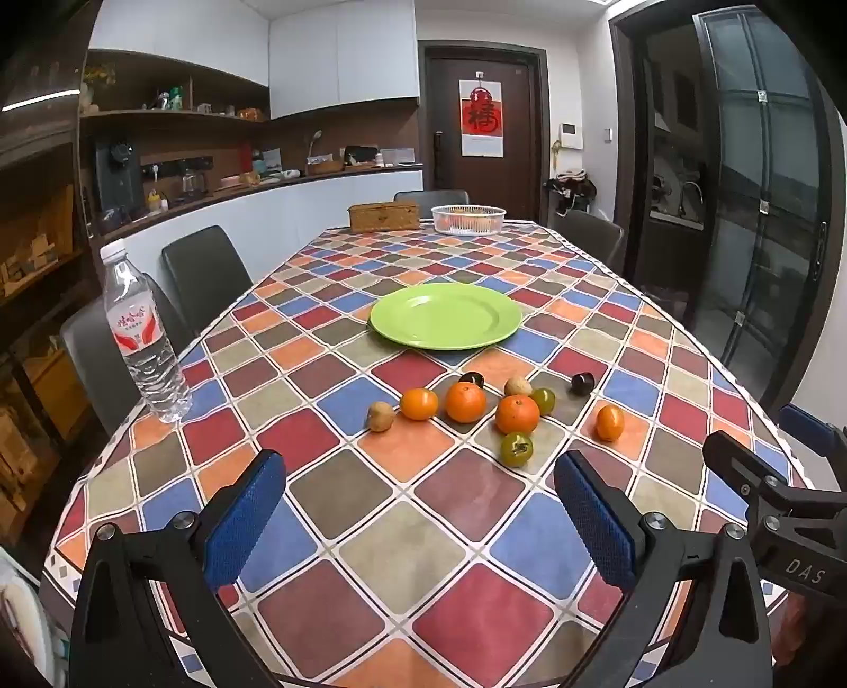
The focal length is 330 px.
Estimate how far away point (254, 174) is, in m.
1.837
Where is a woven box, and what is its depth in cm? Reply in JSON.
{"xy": [383, 216], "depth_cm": 106.9}
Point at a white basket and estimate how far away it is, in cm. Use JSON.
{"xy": [467, 218], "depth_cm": 96.3}
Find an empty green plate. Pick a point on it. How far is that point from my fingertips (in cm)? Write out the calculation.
Where the fingertips would meet: pixel (419, 444), depth ≈ 13.1 cm
Empty green plate: pixel (446, 315), depth ≈ 48.8 cm
Forward = object depth − fingertip depth = 48.8 − 13.1 = 35.7 cm
Right of the fingertips ≈ 4.0 cm
Down from the fingertips ≈ -10.1 cm
Straight-line distance = √(forward² + right² + down²) = √(35.7² + 4.0² + (-10.1)²) = 37.3 cm
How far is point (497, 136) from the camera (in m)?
2.065
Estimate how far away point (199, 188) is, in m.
1.277
